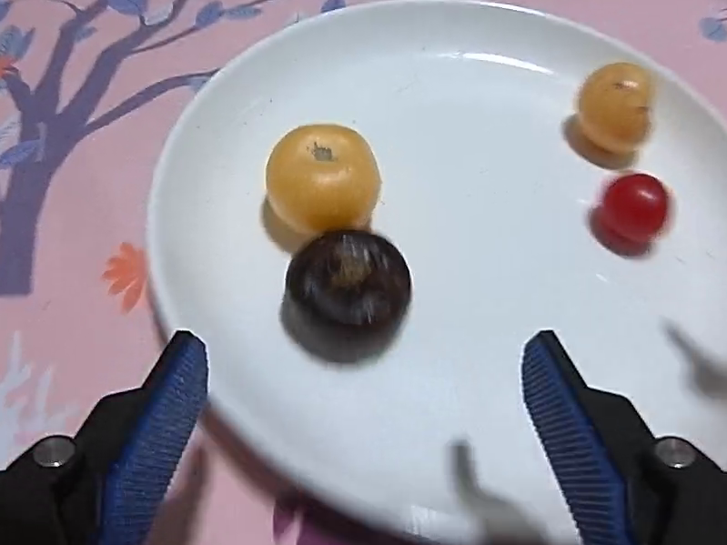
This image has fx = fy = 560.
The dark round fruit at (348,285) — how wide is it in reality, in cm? 3.9 cm
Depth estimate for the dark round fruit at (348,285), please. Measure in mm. 172 mm
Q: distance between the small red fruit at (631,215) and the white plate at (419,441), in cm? 11.7 cm
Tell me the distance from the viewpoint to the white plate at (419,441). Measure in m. 0.160 m
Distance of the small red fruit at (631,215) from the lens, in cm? 19.9 cm
